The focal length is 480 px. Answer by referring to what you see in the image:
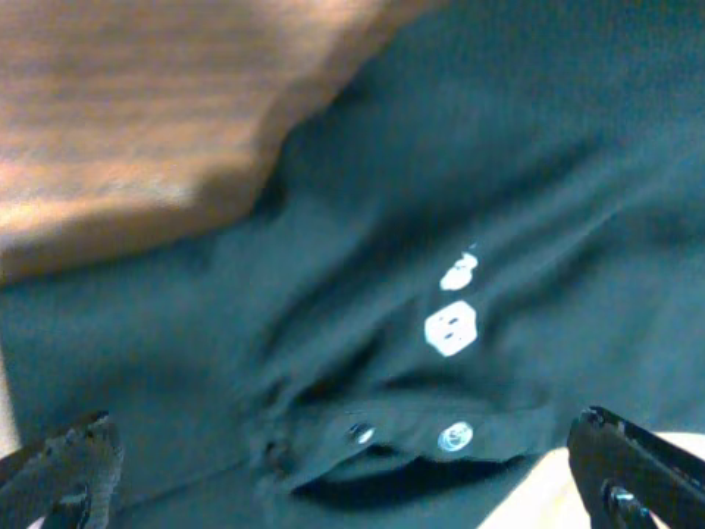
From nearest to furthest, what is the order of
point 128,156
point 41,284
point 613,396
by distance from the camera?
1. point 41,284
2. point 128,156
3. point 613,396

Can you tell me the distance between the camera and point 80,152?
0.617ft

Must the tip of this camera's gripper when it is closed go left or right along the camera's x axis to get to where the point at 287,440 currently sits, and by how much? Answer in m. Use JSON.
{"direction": "left", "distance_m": 0.025}

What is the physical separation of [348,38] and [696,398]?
28.5 cm

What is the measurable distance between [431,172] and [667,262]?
15.0 cm

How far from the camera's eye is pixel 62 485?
76 mm

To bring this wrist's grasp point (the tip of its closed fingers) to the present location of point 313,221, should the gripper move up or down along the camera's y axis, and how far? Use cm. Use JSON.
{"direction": "up", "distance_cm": 5.3}

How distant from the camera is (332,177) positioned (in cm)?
21.0

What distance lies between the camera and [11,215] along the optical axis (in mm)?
182

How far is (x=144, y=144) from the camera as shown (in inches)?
7.68

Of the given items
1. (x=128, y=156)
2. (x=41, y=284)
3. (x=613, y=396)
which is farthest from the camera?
(x=613, y=396)

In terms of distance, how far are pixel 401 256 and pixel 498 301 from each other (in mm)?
56

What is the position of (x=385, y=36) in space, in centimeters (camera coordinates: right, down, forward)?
(1.5, -10.7, 22.4)

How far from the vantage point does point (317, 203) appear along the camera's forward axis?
0.21 m

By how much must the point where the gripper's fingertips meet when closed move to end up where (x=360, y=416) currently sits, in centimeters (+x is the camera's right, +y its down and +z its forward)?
(0.5, 3.1, 10.9)

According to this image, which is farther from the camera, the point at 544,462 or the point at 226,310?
the point at 544,462

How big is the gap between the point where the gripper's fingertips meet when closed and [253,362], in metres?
0.11

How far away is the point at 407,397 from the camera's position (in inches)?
8.23

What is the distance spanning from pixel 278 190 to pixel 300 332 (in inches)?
2.45

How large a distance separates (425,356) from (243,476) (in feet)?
0.30

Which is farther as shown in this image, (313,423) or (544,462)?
(544,462)

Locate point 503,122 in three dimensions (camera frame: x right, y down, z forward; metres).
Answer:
(0.072, -0.068, 0.230)

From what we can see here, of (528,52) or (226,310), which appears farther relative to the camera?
(528,52)

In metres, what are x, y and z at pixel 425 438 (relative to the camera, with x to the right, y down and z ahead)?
(0.032, 0.078, 0.213)

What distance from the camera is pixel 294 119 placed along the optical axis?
21.3 centimetres

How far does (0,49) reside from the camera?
0.18 metres

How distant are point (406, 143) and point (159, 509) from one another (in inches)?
7.26
